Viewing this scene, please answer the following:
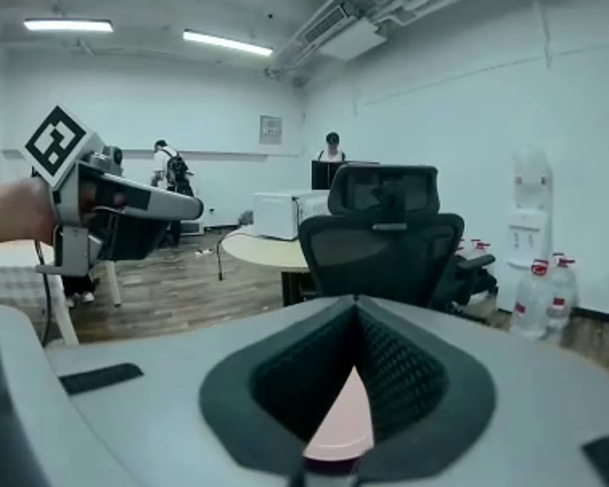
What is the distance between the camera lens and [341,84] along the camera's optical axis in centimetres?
335.5

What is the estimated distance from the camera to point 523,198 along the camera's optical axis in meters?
1.368

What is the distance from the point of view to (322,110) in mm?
3976

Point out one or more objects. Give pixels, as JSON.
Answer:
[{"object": "plate", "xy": [339, 418]}]

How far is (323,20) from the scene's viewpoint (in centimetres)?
212.4

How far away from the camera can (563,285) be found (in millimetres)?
1132

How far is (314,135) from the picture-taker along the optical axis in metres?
4.330

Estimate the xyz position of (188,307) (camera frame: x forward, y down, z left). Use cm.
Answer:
(216.1, 58.3, 101.4)

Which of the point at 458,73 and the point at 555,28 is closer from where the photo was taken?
the point at 555,28

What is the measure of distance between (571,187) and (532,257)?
61.9 centimetres

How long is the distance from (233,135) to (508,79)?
172.60 inches

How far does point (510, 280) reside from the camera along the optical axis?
149.4 cm

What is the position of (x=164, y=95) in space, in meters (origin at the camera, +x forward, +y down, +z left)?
(3.609, -2.408, 2.587)

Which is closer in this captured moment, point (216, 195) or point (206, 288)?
point (206, 288)

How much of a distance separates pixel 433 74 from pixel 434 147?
0.825 m

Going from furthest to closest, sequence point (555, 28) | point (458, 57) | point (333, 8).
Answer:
point (333, 8) > point (458, 57) > point (555, 28)

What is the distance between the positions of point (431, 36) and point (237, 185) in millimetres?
4054

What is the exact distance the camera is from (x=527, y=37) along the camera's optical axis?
98.9cm
